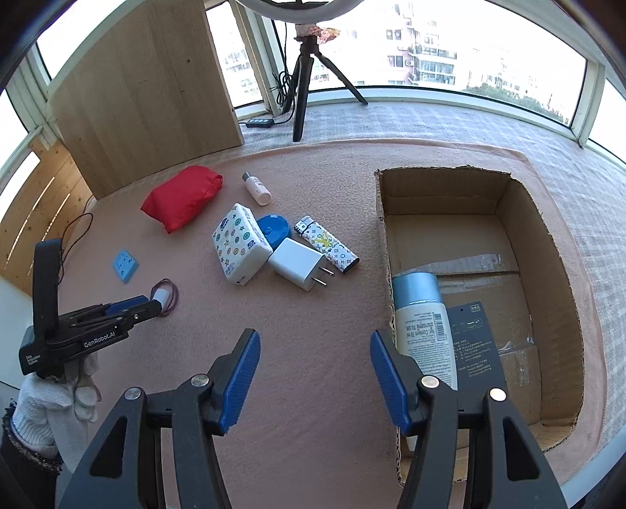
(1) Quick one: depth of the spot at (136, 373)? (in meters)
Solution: 0.219 meters.
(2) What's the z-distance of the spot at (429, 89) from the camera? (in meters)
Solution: 0.385 meters.
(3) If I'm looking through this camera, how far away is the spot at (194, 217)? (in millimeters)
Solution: 322 millimeters.
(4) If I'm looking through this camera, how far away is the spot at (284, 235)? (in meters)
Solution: 0.255 meters.
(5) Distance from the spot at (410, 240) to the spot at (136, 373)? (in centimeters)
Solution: 35.5 centimeters.
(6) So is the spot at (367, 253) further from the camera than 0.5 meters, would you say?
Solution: No.
